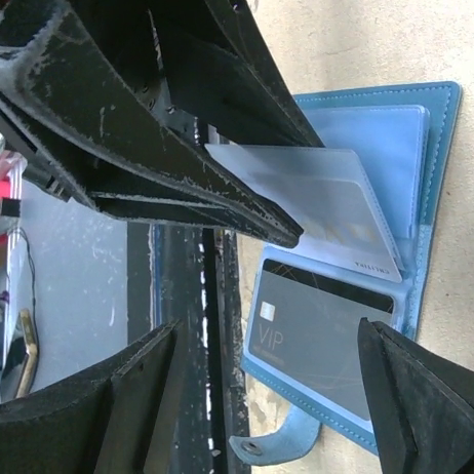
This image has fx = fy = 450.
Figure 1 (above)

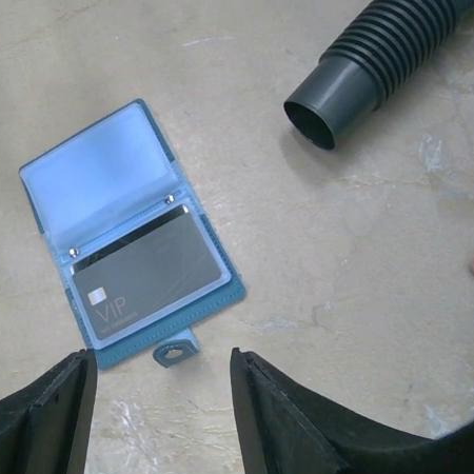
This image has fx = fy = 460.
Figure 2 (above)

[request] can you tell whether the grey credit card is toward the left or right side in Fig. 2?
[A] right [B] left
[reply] [B] left
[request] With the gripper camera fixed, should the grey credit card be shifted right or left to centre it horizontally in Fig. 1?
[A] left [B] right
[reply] [A] left
